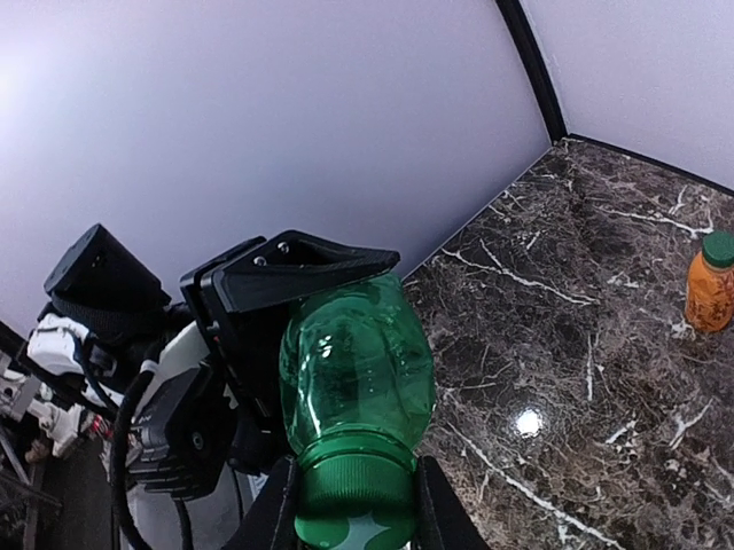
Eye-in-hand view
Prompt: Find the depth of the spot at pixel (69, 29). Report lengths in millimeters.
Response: 343 millimeters

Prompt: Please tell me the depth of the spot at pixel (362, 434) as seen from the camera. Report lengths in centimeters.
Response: 9.2 centimeters

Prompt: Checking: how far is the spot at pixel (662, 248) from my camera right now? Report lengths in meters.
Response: 0.419 meters

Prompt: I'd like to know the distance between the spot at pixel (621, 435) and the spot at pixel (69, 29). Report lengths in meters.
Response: 0.811 meters

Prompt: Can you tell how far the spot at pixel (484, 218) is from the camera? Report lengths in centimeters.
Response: 65.2 centimeters

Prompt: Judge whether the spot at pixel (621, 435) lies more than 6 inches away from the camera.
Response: yes

